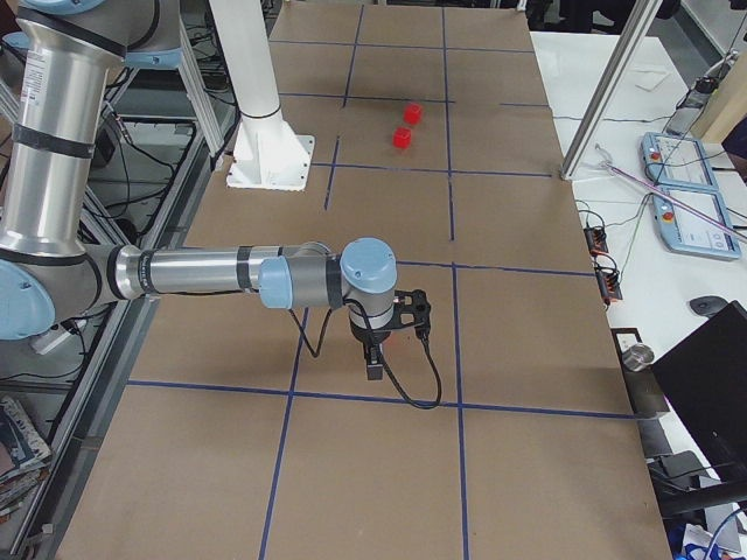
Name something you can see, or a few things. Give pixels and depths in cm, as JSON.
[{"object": "reacher grabber stick", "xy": [609, 163], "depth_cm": 164.8}, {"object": "metal cup", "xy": [635, 358], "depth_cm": 108.5}, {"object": "black monitor", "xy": [704, 380], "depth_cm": 85.6}, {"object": "black computer mouse", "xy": [707, 306], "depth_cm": 125.9}, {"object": "aluminium frame post", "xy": [633, 30], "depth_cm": 104.4}, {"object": "orange connector modules", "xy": [607, 278], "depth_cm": 129.2}]
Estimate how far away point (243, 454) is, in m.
0.946
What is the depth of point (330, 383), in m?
1.038
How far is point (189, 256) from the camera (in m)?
0.725
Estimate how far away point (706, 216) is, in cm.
143.1
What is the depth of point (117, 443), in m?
0.958
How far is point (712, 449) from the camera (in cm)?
88.9
